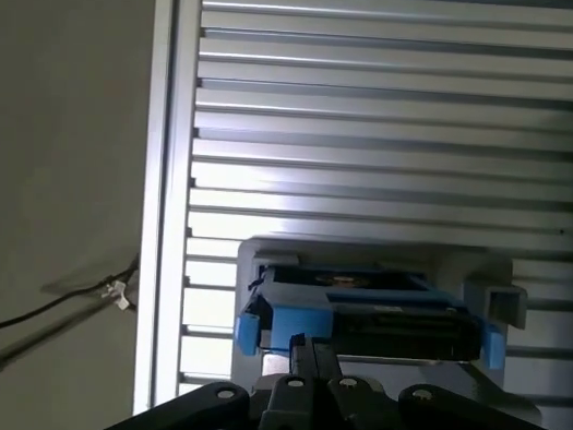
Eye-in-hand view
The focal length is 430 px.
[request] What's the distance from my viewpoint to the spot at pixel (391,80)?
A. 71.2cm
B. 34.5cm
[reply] B
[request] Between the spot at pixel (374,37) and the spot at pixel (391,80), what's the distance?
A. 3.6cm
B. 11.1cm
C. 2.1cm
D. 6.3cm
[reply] A
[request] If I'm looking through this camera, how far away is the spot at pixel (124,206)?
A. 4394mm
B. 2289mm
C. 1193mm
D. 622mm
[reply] C
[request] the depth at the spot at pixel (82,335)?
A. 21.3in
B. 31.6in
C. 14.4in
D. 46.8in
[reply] D
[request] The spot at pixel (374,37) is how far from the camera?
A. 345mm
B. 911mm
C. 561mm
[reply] A
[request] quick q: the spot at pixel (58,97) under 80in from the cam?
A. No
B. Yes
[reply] B
